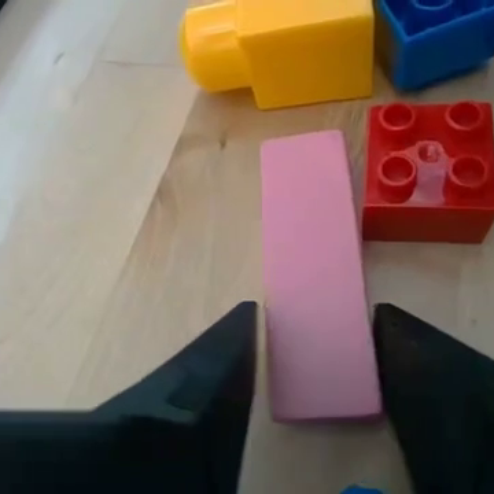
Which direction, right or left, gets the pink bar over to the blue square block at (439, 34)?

Right.

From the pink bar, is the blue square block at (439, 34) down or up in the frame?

Up.

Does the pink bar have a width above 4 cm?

No.

